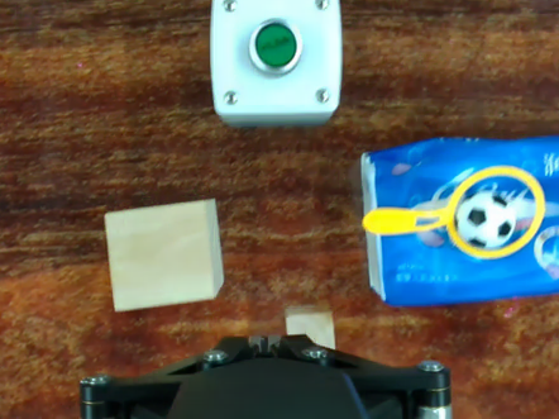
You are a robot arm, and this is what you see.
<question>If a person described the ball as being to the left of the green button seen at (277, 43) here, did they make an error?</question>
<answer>yes</answer>
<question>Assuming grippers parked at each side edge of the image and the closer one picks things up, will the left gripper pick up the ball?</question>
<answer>no</answer>
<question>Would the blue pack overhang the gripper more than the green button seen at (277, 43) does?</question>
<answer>yes</answer>
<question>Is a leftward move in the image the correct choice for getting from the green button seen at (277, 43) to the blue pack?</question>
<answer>no</answer>
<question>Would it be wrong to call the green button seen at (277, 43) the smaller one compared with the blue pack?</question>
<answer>no</answer>
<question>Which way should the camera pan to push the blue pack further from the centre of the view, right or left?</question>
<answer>left</answer>
